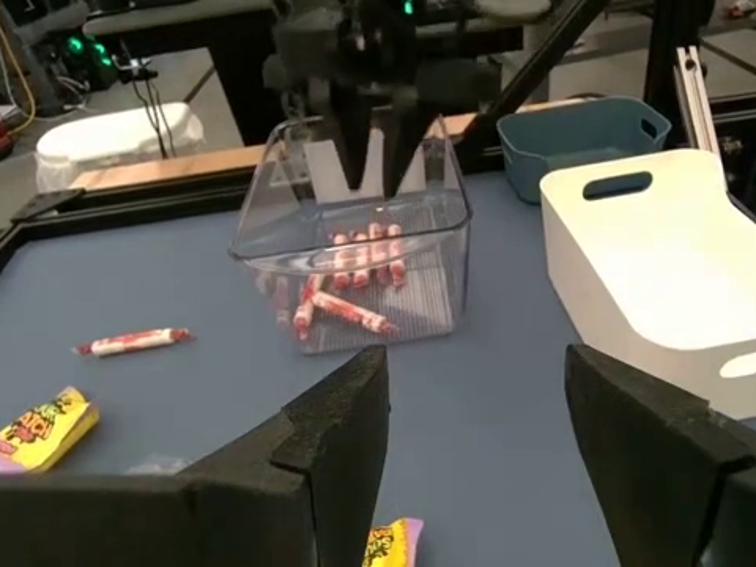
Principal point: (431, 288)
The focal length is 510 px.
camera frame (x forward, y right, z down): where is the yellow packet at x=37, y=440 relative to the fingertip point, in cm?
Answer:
21.5, -26.3, 7.8
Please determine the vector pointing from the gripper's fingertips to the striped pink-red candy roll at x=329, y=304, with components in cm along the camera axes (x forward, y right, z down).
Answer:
23.0, -7.7, -0.8
